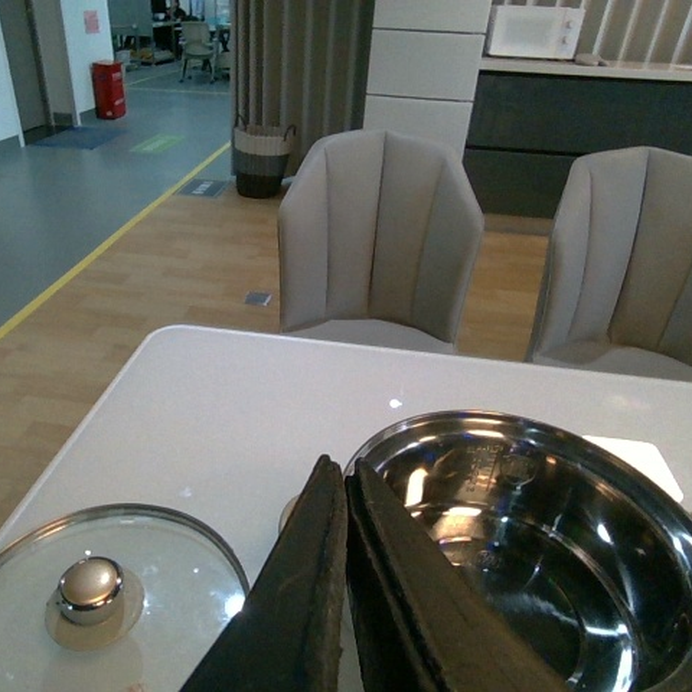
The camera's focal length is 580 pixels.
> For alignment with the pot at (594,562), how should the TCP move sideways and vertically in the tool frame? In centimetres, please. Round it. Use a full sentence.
In the plane at right angles to the fingers, the tool must move to align with the pot at (594,562) by 22 centimetres to the right and 27 centimetres down.
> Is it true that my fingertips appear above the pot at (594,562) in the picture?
Yes.
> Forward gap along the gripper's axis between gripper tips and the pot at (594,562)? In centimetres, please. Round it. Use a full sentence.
To be level with the pot at (594,562), the gripper must still advance 21 centimetres.
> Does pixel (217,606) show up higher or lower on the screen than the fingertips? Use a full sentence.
Pixel (217,606) is lower in the camera image.
